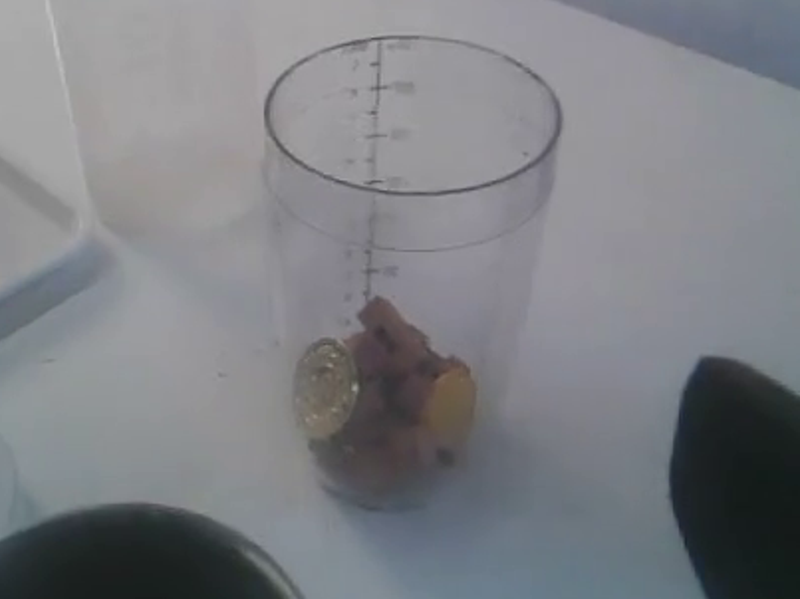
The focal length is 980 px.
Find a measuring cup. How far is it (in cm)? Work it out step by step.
Position in the image: (409, 143)
Opposite edges: (401, 505), (416, 37)
Size in pixels = √((416 - 401)² + (505 - 37)²) = 468 px
True size ≈ 16.3 cm
Distance from the camera = focal length × true size / size in pixels = 980 × 16.3 / 468 = 34.1 cm
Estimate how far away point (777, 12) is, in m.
0.585
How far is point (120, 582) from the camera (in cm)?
22.6
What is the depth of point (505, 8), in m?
0.674
